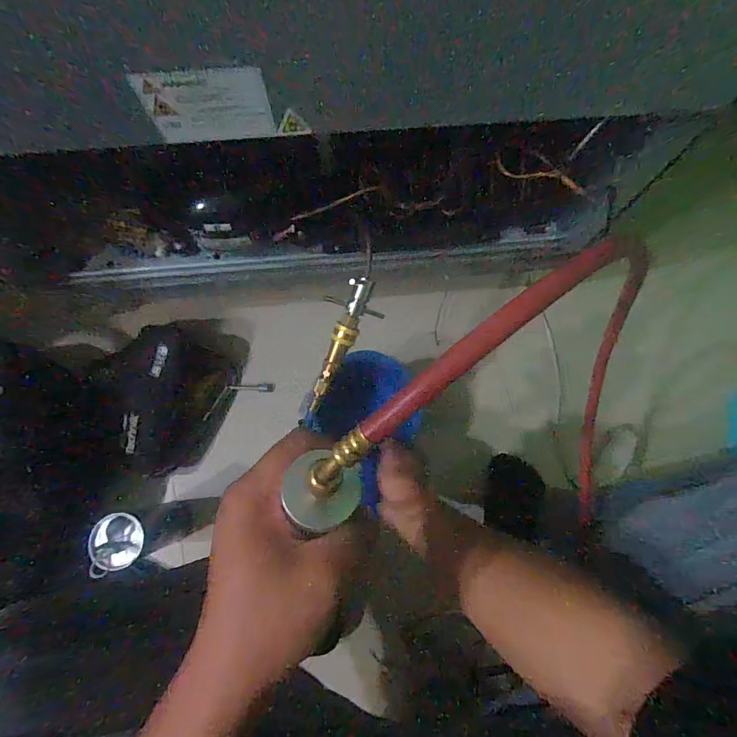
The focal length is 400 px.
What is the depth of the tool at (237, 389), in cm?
70.6
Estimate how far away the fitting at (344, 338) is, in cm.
42.6
